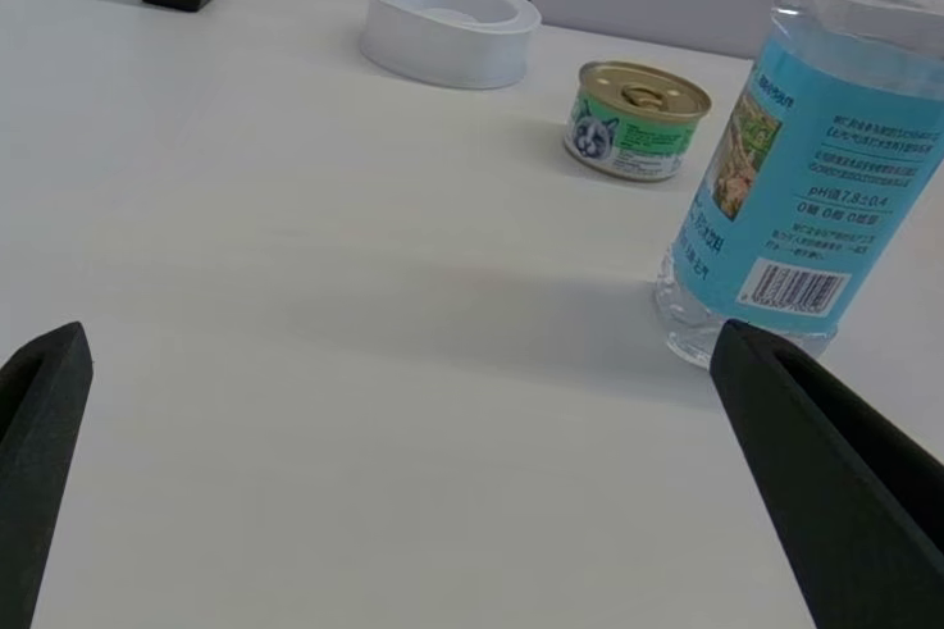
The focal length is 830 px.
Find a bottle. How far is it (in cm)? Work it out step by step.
Position in the image: (838, 144)
Endpoints: (750, 75), (924, 188)
Size in pixels = √((924 - 750)² + (188 - 75)²) = 207 px
Real size ≈ 6.1 cm
Depth = focal length × real size / size in pixels = 830 × 6.1 / 207 = 24.5 cm
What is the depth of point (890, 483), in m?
0.091
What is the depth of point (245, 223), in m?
0.335
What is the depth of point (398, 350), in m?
0.287
